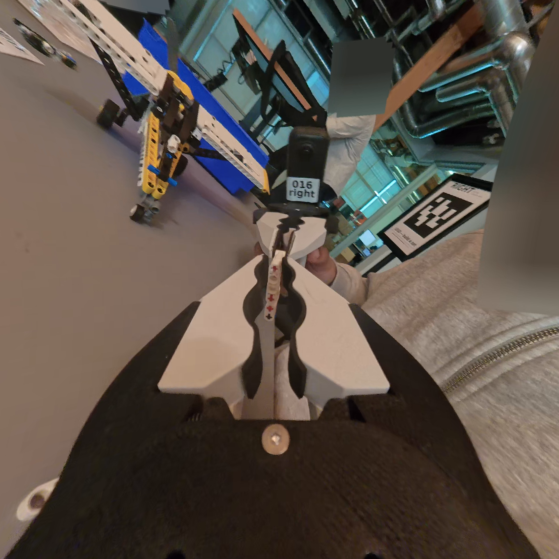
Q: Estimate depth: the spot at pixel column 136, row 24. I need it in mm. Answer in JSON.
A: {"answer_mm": 1618}
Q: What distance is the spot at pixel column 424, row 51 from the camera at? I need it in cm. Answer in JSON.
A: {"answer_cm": 302}
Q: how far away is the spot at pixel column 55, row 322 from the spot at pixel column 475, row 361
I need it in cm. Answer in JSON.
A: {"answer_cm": 26}
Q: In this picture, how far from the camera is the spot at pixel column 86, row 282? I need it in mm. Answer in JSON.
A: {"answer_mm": 140}
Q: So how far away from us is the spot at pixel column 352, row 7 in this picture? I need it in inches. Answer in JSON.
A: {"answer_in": 128}
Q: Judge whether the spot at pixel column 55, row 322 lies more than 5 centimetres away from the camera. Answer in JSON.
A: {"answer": true}
